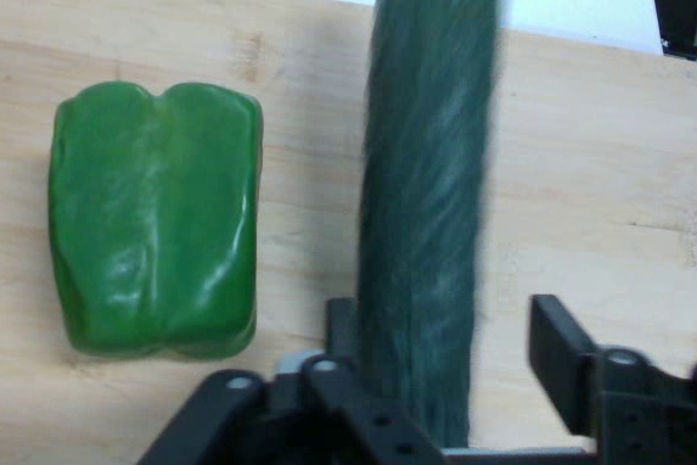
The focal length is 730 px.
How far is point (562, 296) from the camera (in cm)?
27.4
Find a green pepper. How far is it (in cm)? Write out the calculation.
Position in the image: (155, 184)
Opposite edges: (149, 351), (157, 97)
Size in pixels = sqrt((157 - 149)**2 + (351 - 97)**2) = 254 px
True size ~ 7.4 cm
Depth = focal length * true size / size in pixels = 730 * 7.4 / 254 = 21.3 cm
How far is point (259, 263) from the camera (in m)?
0.270
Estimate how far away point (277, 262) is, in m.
0.271
